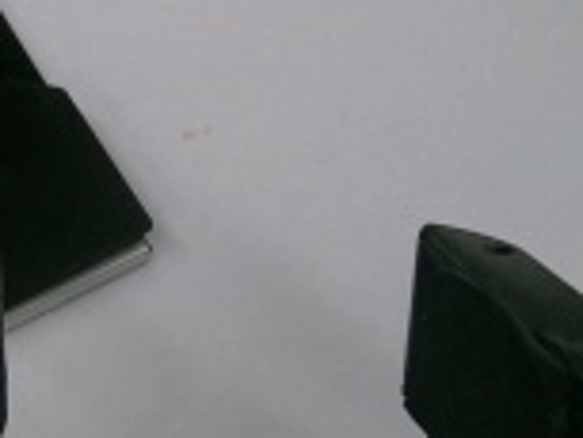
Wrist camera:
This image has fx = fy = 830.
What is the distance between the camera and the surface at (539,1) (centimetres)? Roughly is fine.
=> 27 cm
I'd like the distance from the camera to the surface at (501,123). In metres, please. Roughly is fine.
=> 0.24 m
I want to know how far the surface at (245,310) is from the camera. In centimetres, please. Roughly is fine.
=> 20 cm
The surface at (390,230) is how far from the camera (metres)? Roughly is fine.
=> 0.22 m
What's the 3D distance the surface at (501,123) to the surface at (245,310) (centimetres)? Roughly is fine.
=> 9 cm
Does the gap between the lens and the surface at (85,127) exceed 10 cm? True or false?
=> True
